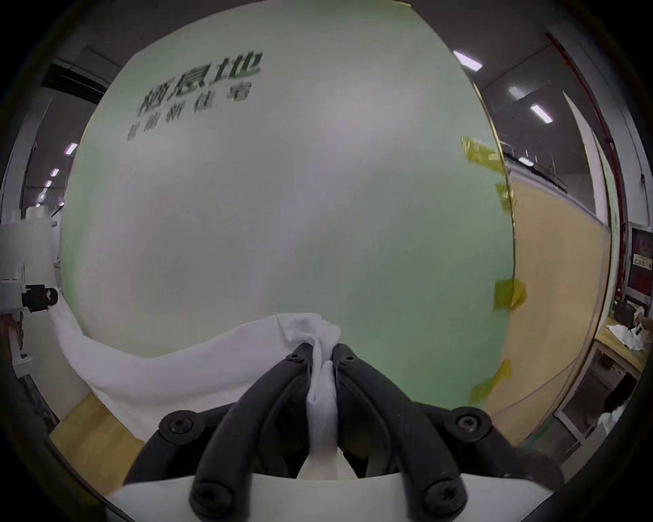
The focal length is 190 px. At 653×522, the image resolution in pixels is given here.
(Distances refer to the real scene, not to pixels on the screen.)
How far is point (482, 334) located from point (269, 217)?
1.137ft

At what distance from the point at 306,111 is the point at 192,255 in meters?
0.24

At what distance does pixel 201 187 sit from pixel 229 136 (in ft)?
0.27

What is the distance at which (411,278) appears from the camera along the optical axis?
0.22 meters

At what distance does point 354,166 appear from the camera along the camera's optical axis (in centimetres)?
21.2

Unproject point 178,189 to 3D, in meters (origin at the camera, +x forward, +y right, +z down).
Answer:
(0.204, -0.204, -0.099)

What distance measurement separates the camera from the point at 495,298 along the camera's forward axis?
8.70 inches

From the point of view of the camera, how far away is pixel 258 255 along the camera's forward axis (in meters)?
0.21

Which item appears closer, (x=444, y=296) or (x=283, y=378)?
(x=283, y=378)

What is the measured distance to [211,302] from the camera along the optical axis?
209mm

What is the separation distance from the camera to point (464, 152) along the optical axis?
21.5 centimetres

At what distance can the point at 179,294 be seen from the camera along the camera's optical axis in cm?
20.7

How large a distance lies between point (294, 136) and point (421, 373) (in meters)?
0.36

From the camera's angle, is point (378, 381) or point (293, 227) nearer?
point (378, 381)

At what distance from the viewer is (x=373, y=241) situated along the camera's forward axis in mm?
214

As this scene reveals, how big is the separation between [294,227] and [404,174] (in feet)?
0.50

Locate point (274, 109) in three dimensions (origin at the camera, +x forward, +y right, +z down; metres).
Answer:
(0.207, -0.072, -0.209)

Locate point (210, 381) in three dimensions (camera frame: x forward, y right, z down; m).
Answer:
(0.156, -0.124, 0.127)

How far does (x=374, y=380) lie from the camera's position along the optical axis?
68 mm

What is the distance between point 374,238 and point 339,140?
0.13 meters

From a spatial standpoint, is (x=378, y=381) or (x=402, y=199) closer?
(x=378, y=381)
